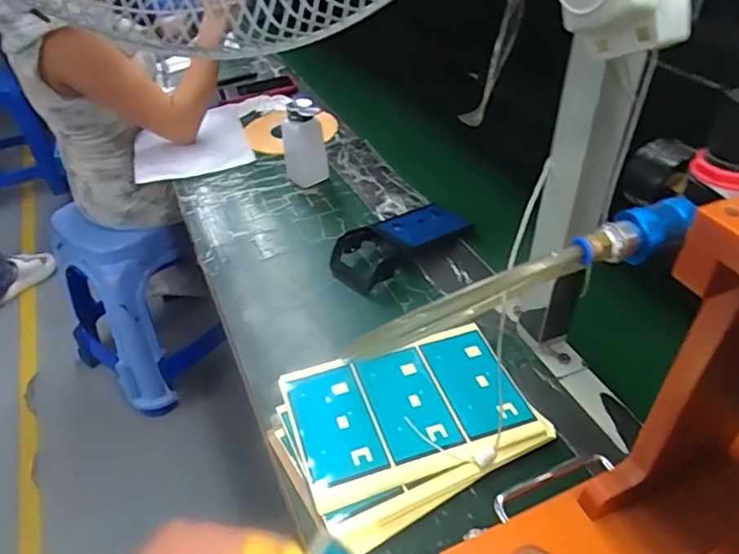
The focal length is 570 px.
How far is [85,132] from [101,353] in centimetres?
63.6

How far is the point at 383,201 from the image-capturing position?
85.3 cm

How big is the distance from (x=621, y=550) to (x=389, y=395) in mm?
257

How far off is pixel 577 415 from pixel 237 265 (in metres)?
0.464

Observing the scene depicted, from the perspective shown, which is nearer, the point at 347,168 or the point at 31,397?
the point at 347,168

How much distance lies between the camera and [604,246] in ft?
0.898

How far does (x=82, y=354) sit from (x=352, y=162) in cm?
103.6

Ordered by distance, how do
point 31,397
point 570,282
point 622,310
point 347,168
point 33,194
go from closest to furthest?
point 570,282 < point 622,310 < point 347,168 < point 31,397 < point 33,194

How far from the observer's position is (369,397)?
574 millimetres

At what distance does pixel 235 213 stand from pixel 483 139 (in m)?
0.413

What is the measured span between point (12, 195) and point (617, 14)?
2.555 metres

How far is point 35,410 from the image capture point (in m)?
1.535

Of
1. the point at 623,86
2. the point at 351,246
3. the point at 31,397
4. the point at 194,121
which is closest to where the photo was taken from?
the point at 623,86

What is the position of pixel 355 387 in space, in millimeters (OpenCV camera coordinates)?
(-15, 112, 579)

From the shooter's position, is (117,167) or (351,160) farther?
(117,167)

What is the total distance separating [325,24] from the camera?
31.6 centimetres

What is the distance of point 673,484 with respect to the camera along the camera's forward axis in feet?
1.261

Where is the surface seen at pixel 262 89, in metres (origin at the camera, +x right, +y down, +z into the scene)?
(-0.223, -0.392, 1.185)

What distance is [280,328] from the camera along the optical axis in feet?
2.180

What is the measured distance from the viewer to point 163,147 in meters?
1.010

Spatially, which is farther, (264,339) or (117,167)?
(117,167)

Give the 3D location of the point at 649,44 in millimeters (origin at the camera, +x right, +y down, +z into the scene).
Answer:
(179, -149, 363)

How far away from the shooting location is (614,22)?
1.207ft
